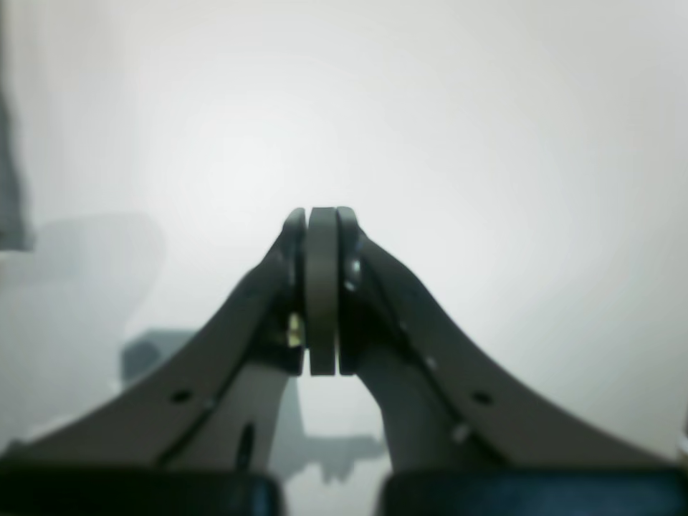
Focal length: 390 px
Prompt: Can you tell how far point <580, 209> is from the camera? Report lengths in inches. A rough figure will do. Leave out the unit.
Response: 10

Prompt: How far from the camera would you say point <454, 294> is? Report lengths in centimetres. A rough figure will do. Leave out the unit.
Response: 22

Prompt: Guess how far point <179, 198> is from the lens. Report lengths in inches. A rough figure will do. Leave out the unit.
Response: 7

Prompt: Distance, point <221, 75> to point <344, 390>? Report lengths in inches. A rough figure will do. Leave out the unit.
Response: 6

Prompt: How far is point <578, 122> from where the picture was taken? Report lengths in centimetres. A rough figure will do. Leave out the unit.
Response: 24

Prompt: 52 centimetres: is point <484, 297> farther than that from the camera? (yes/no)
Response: no

